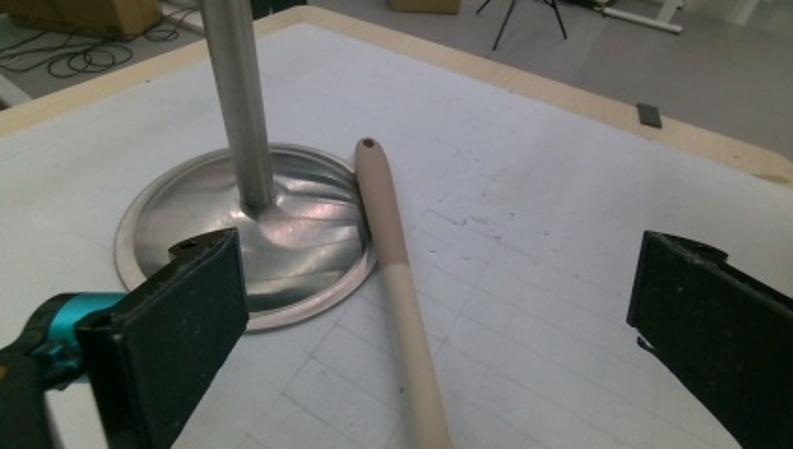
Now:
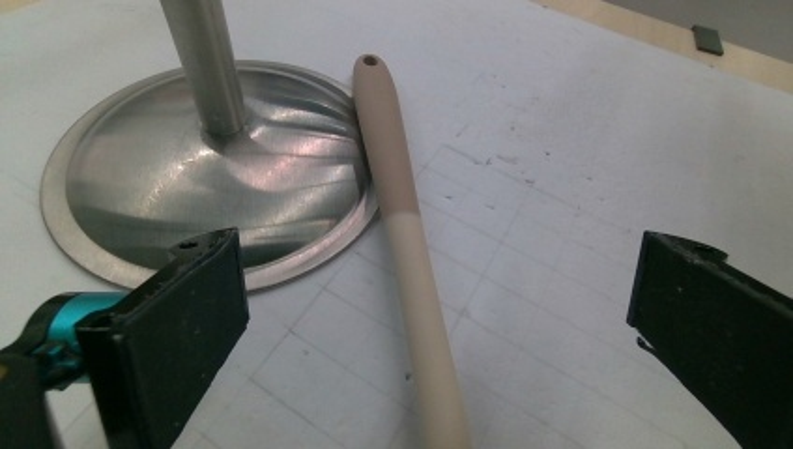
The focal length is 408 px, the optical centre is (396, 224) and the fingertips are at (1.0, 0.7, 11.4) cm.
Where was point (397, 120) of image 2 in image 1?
[390, 191]
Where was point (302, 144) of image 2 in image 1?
[317, 210]
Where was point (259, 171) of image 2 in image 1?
[284, 232]
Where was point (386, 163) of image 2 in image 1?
[381, 223]
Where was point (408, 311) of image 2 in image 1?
[401, 339]
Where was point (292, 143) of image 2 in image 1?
[309, 208]
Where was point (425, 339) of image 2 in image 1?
[414, 359]
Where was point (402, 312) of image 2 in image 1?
[396, 341]
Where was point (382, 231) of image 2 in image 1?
[380, 279]
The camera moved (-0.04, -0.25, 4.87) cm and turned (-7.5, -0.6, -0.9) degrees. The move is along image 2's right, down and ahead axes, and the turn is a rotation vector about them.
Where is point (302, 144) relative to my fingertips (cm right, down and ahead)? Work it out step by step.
Match in image 1: (317, 210)
Lens distortion: small
Without the rotation = (317, 210) rotated by (7.5, 0.6, 0.9) degrees = (321, 155)
Parallax in x = 321 − 302 = 19 px
Pixels from centre = 321 − 396 = -75 px
Depth = (focal length × move right − pixels from centre × move ahead) / parallax = (408 × (-0.04) − (-75) × 4.87) / 19 = (-16.32 − (-365.25)) / 19 = 348.93 / 19 = 18.4 cm
Right of the camera = (x − centre x) × depth / focal length = (302 − 396) × 18.4 / 408 = -4.2 cm
Down from the camera = (y − centre y) × depth / focal length = (144 − 224) × 18.4 / 408 = -3.6 cm
Offset = (right, down, depth) − fingertips = (-4.2, -3.6, 18.4) − (1.0, 0.7, 11.4) = (-5.2, -4.3, 7.0) cm
If I closed now, would that point be between the fingertips? no
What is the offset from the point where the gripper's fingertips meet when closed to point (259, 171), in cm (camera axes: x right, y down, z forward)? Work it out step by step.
Match in image 1: (284, 232)
Lens distortion: small
Without the rotation = (284, 232) rotated by (7.5, 0.6, 0.9) degrees = (288, 177)
Parallax in x = 288 − 259 = 29 px
Pixels from centre = 288 − 396 = -108 px
Depth = (focal length × move right − pixels from centre × move ahead) / parallax = (408 × (-0.04) − (-108) × 4.87) / 29 = (-16.32 − (-525.96)) / 29 = 509.64 / 29 = 17.6 cm
Right of the camera = (x − centre x) × depth / focal length = (259 − 396) × 17.6 / 408 = -5.9 cm
Down from the camera = (y − centre y) × depth / focal length = (171 − 224) × 17.6 / 408 = -2.3 cm
Offset = (right, down, depth) − fingertips = (-5.9, -2.3, 17.6) − (1.0, 0.7, 11.4) = (-6.9, -3.0, 6.2) cm
If I closed now, would that point be between the fingertips? no
